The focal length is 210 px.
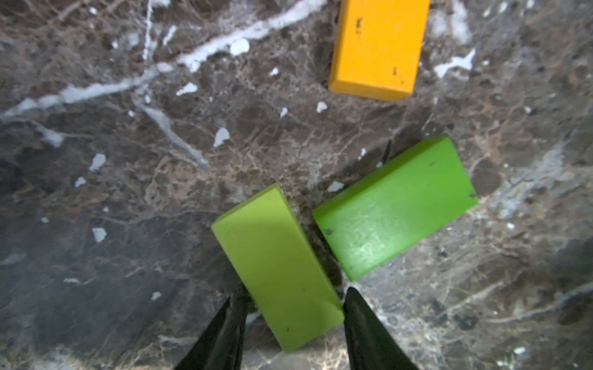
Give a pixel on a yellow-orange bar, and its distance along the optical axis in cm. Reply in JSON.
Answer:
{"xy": [375, 48], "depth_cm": 7.4}

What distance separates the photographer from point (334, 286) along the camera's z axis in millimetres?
100

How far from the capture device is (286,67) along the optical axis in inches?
3.48

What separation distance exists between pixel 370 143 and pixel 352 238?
0.131ft

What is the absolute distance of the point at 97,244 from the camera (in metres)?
0.094

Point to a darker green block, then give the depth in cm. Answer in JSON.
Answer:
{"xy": [394, 208], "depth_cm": 8.1}

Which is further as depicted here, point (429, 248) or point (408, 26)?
point (429, 248)

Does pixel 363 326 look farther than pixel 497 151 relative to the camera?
No

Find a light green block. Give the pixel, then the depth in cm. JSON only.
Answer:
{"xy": [276, 256], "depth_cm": 8.2}

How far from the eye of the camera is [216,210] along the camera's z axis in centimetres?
9.4

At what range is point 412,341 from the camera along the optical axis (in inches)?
4.13

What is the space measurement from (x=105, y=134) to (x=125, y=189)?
23 mm

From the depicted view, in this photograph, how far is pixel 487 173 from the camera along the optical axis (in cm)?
9.7

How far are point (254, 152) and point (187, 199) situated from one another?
3.6cm

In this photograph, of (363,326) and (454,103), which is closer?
(363,326)

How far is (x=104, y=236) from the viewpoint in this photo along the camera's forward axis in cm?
9.4

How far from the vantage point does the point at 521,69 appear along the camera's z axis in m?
0.092

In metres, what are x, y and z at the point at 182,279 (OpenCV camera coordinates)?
(-0.051, 0.044, 0.097)

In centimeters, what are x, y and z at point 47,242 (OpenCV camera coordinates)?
(-11.0, 2.7, 9.3)

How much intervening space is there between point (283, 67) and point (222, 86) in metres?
0.027
